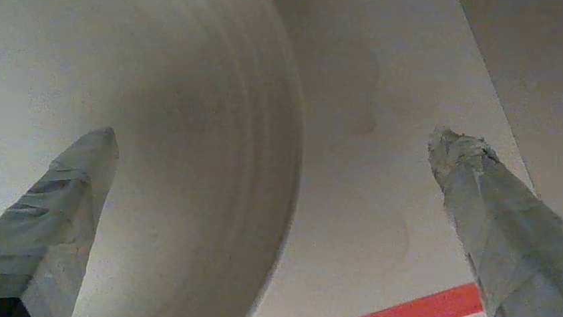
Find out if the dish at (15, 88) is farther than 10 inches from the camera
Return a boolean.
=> False
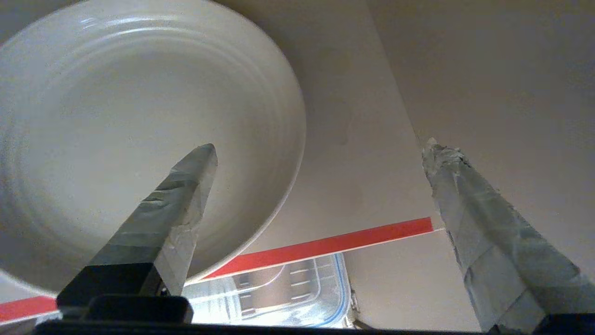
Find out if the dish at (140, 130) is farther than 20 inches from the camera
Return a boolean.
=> False
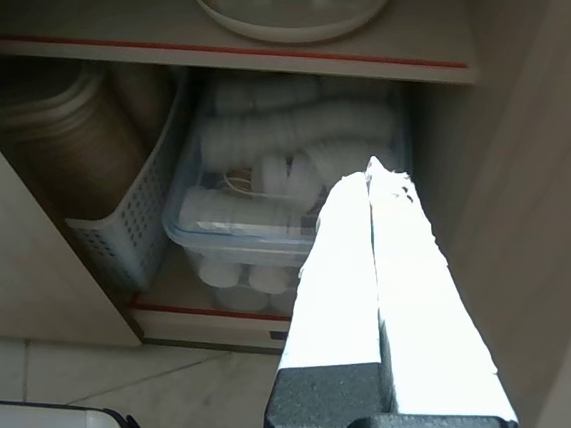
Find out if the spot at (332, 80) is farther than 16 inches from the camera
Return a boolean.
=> True
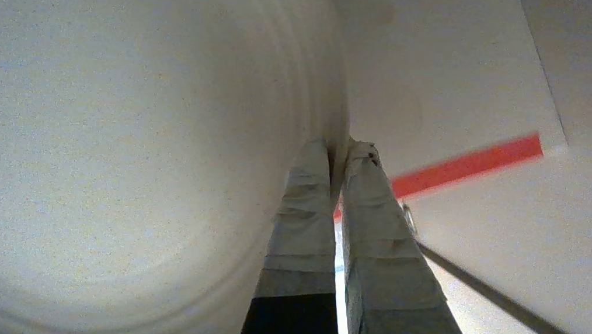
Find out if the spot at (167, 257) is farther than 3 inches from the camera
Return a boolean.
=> True
